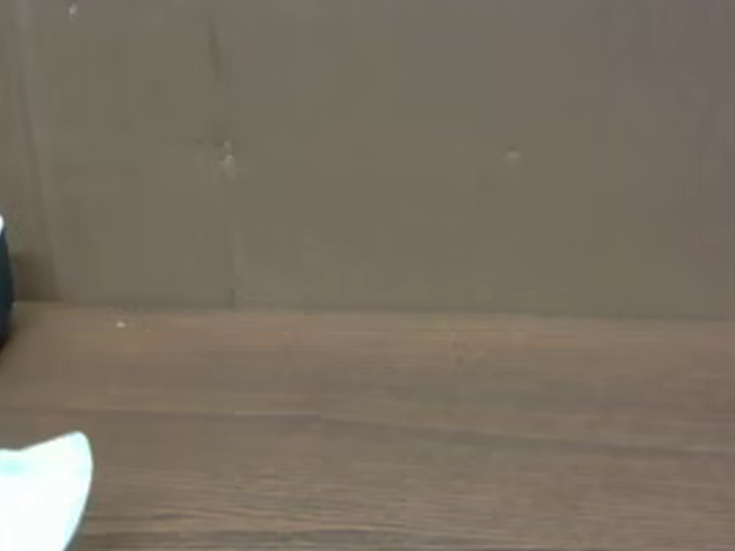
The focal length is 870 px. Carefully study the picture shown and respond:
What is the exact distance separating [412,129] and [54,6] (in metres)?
0.260

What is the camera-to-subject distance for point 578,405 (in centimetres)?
50.9

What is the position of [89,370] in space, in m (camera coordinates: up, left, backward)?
(-0.062, 0.183, -0.550)

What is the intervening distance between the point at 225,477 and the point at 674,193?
34.1 cm

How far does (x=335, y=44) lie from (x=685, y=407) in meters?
0.305

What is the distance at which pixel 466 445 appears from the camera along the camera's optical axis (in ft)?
1.540

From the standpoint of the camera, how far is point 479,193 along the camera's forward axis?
1.977ft

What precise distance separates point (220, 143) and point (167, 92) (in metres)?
0.051

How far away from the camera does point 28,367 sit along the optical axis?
55.4cm

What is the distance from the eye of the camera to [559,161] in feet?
1.935

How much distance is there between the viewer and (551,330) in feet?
1.971

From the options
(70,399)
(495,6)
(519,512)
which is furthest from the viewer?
(495,6)

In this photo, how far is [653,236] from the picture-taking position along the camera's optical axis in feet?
1.971

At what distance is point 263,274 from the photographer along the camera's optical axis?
63.9 cm

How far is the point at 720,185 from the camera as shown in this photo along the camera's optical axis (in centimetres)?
58.6

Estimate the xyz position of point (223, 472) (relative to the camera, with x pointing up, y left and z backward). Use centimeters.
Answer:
(-10.3, 7.6, -44.5)

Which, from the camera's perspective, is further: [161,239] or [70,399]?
[161,239]

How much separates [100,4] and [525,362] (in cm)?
36.8

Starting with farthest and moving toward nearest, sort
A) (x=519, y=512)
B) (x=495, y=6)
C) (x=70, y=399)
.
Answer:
1. (x=495, y=6)
2. (x=70, y=399)
3. (x=519, y=512)

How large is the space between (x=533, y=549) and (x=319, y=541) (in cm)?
9.4

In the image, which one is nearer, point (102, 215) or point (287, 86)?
point (287, 86)

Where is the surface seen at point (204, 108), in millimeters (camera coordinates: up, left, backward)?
(115, 114, -600)

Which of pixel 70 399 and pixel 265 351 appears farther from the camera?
pixel 265 351
